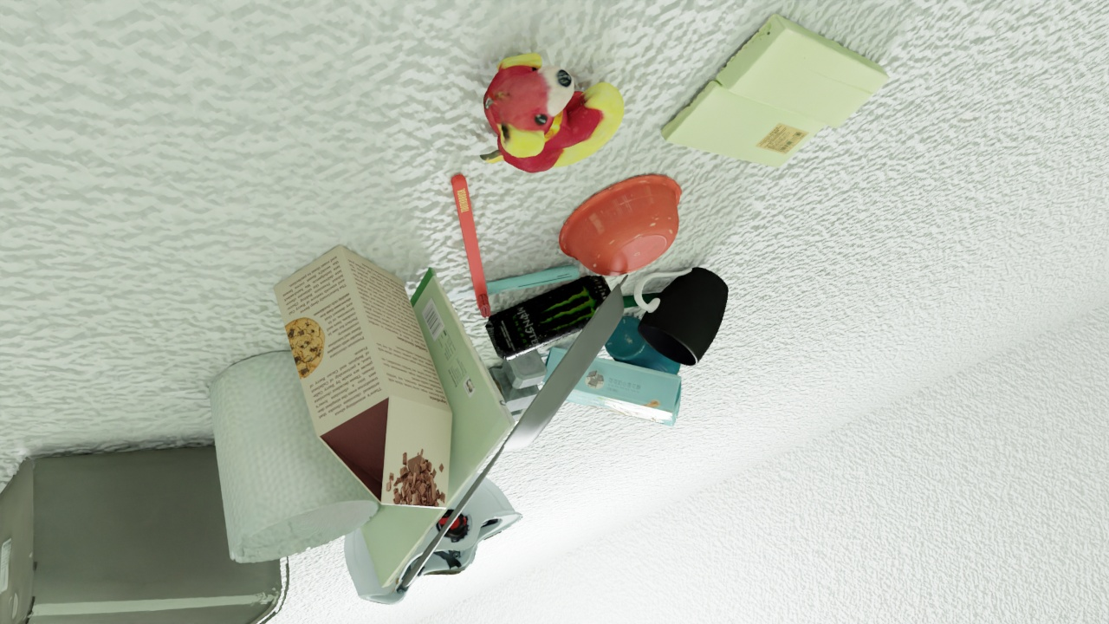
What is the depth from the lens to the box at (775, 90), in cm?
69.2
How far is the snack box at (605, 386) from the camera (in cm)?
101.3
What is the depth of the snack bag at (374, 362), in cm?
64.4
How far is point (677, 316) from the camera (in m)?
0.898
